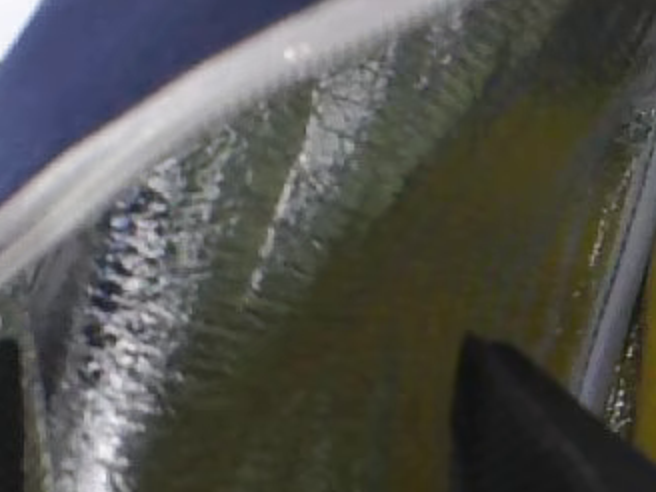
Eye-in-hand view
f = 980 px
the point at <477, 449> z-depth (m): 0.111
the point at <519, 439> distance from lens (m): 0.100
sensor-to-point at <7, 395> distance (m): 0.108
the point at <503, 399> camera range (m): 0.104
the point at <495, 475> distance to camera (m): 0.106
